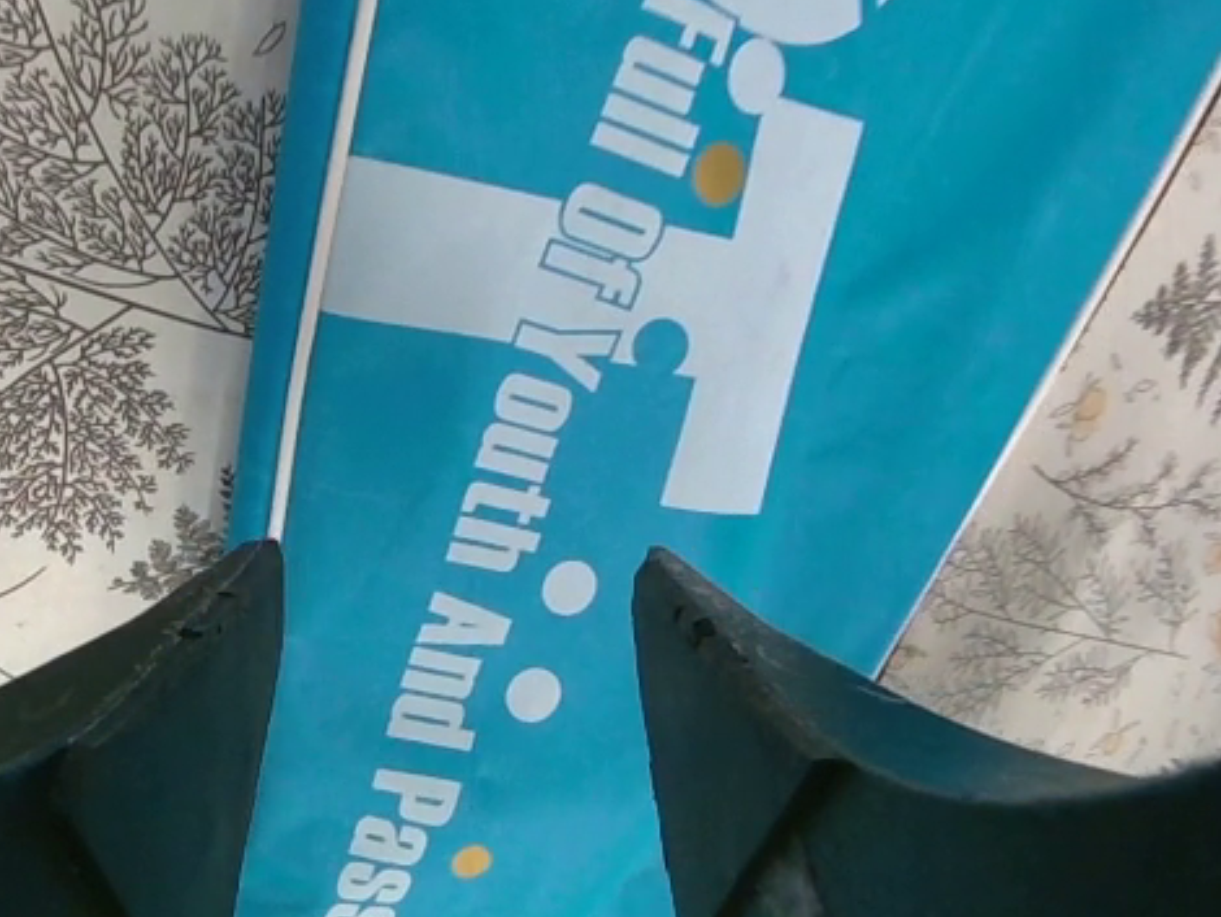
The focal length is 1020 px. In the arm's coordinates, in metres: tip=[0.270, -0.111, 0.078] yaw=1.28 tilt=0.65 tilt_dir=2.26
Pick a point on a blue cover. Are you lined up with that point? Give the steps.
Blue cover: at (770, 115)
Where the gripper would land, going straight down: (358, 460)
Offset right in the image ≈ 0.079 m
Offset up in the image ≈ 0.061 m
Image right, in the arm's axes = (cos(yaw), sin(yaw)) = (cos(1.28), sin(1.28)) = (0.287, 0.958)
Image up, in the arm's axes = (-sin(yaw), cos(yaw)) = (-0.958, 0.287)
Move = offset right × image right + offset up × image up = 0.079 × (0.287, 0.958) + 0.061 × (-0.958, 0.287) = (-0.036, 0.093) m
Target = tip + move = (0.270, -0.111) + (-0.036, 0.093) = (0.234, -0.018) m
Length of the move = √((-0.036)² + 0.093²) = 0.100 m
Lined up (within 0.02 m)? 0.100 ≥ 0.02, so no
